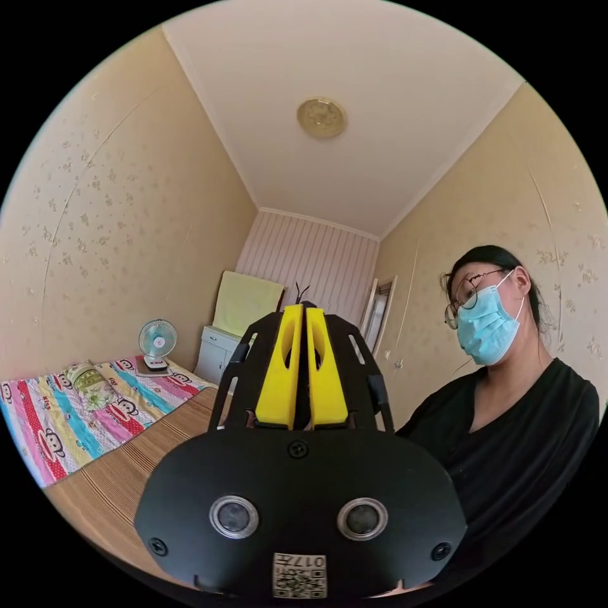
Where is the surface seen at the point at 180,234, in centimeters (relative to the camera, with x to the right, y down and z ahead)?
(-132.6, -80.5, 148.7)

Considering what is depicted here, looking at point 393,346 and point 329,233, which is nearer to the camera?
point 393,346

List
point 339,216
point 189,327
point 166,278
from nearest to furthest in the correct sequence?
point 166,278 → point 189,327 → point 339,216

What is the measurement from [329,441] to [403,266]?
2.170 m

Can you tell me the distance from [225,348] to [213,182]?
215.9 centimetres

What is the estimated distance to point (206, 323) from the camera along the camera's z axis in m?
2.420

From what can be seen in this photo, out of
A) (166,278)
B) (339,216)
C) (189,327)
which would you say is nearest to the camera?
(166,278)

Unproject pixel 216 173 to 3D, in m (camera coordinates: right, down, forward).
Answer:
(-1.110, -1.680, 1.633)

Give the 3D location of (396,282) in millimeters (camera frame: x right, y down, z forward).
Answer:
(1048, -339, 1928)

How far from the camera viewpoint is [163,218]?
118.3 cm

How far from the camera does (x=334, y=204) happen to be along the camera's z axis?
8.044ft

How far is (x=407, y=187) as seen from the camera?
1612 mm

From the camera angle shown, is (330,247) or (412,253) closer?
(412,253)

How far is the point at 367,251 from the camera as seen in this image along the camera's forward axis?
2921 mm

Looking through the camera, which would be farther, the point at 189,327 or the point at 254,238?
the point at 254,238

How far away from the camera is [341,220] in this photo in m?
2.845

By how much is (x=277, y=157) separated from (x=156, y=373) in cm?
266.1

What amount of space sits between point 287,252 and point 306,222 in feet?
2.250

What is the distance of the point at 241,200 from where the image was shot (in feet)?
7.898

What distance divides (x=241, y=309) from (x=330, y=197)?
2.099 meters

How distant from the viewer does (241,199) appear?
2.400 meters

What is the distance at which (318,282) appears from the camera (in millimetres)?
2881

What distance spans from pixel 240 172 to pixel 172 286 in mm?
1880
